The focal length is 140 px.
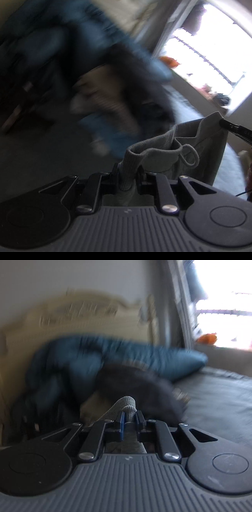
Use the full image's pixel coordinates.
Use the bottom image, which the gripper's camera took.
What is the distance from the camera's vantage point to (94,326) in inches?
46.60

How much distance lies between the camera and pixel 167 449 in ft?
0.21

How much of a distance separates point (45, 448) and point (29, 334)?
1105mm

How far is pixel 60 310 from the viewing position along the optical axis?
0.96m

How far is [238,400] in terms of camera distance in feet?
2.35

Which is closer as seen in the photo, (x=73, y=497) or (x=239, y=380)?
(x=73, y=497)

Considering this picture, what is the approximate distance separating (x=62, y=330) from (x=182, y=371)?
1037mm

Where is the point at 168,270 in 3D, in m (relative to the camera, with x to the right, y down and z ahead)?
(0.699, -1.948, 1.783)

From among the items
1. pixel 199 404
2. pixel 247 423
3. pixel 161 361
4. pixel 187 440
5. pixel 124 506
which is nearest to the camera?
pixel 124 506

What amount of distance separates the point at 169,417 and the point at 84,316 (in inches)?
41.93

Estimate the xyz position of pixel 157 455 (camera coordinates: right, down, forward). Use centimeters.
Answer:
(1.5, 3.2, 6.1)

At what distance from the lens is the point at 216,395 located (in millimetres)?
821

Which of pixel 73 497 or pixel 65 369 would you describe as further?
pixel 65 369

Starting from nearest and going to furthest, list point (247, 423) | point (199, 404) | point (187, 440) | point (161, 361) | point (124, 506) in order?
point (124, 506) → point (187, 440) → point (247, 423) → point (199, 404) → point (161, 361)

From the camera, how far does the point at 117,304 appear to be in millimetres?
1299

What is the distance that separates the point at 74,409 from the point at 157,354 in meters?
0.77

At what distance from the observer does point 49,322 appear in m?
0.92

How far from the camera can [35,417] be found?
685 millimetres

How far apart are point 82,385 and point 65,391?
4.20 inches

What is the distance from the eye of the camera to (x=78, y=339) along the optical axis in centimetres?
98.1

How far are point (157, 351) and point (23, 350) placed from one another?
1.07m

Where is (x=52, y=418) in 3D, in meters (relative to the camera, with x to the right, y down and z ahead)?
(-0.399, 0.177, 0.703)

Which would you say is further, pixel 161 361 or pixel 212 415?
pixel 161 361
